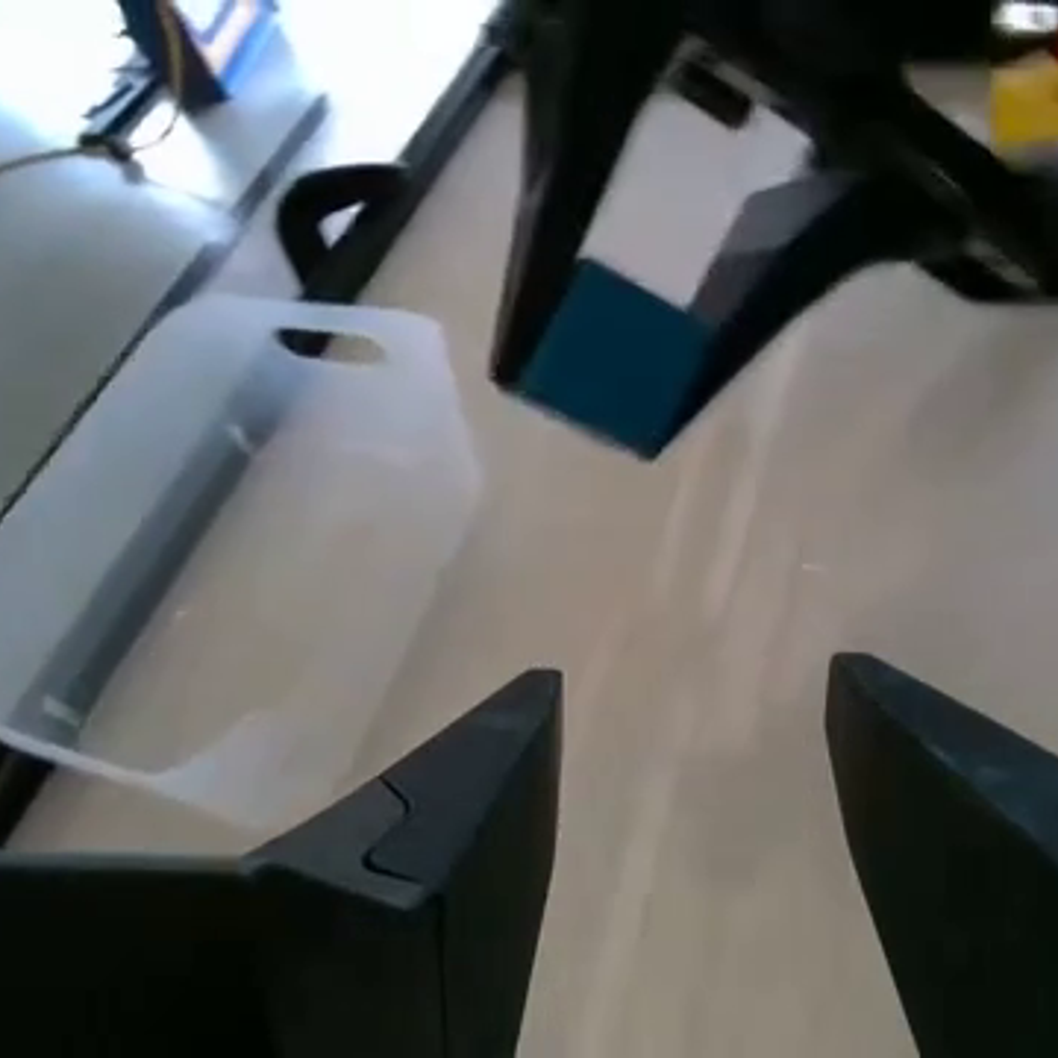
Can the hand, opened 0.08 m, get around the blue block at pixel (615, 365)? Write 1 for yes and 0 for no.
1
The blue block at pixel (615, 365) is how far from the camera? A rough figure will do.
The blue block at pixel (615, 365) sits about 8 in away.
